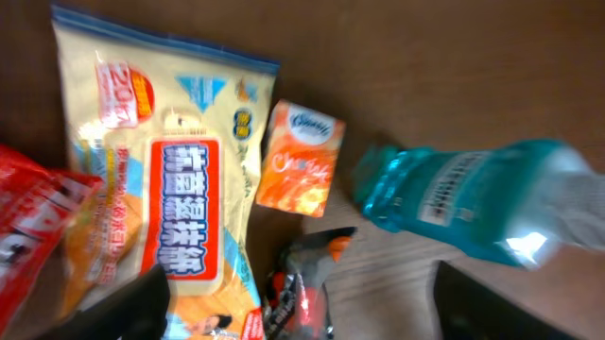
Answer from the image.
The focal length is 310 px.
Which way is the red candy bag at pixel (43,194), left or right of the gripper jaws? left
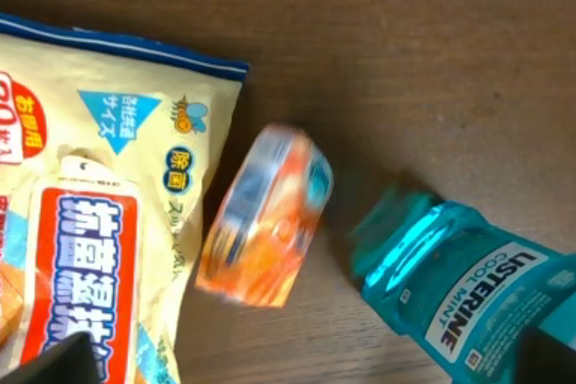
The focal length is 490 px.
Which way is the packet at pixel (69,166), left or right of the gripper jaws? left
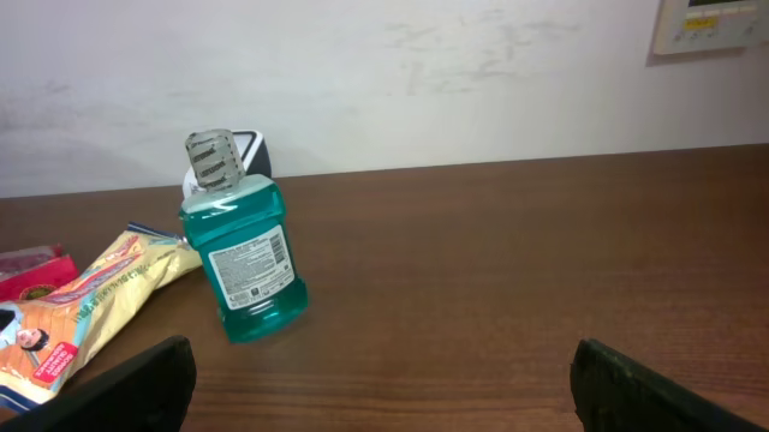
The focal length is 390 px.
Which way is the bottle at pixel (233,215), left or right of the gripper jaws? left
